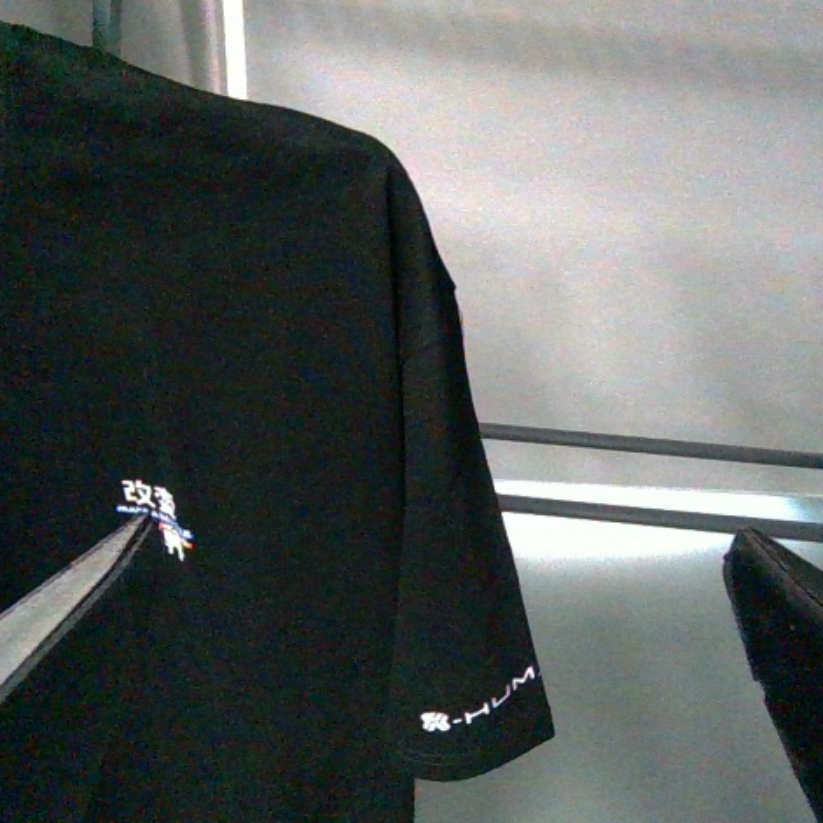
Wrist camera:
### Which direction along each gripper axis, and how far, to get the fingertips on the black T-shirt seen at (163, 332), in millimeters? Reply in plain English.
It's 92mm left, 43mm down and 174mm forward in the gripper's frame.

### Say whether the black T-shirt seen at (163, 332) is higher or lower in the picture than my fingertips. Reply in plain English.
The black T-shirt seen at (163, 332) is higher in the picture.

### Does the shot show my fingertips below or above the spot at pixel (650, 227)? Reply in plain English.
The fingertips appear below the spot at pixel (650, 227) in the shot.

